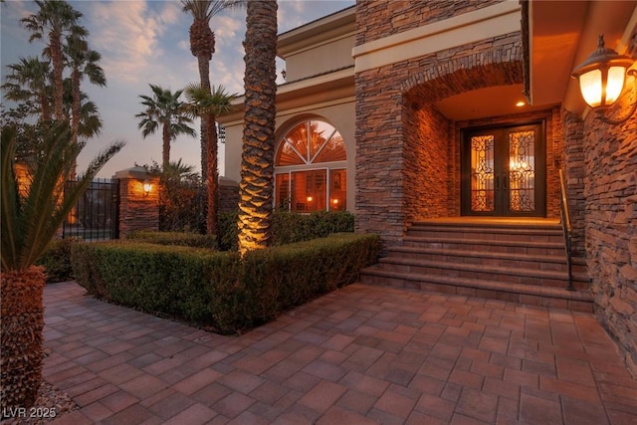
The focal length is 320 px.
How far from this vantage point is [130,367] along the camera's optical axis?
273 cm

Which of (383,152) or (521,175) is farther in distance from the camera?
(521,175)

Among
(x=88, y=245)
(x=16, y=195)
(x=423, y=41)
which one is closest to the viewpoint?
(x=16, y=195)

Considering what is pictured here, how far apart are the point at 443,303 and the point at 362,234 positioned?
2.29 metres

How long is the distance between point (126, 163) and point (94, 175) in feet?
38.2

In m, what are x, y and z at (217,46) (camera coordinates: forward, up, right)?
(13.88, 7.30, -4.44)

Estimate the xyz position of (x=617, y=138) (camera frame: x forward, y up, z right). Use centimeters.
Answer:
(305, 71, 289)

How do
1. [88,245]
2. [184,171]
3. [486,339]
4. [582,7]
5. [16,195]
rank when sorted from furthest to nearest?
1. [184,171]
2. [88,245]
3. [486,339]
4. [582,7]
5. [16,195]

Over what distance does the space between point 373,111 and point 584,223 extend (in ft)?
14.5

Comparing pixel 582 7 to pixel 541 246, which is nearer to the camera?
pixel 582 7

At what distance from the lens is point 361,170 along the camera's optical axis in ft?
23.7

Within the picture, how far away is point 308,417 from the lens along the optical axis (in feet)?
6.86

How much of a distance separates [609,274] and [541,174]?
5.57 meters

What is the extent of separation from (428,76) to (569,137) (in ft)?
8.99

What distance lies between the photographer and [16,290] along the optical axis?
202 cm

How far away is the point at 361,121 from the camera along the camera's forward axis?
7301 millimetres

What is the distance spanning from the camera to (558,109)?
7680 mm

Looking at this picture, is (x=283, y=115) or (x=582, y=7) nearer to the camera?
(x=582, y=7)

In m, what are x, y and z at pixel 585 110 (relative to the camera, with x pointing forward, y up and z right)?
(4.68, 1.50, 3.96)

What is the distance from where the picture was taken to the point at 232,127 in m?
12.1

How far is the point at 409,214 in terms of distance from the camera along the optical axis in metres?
7.06

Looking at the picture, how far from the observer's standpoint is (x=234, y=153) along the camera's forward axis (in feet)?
39.5

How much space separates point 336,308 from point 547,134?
735cm
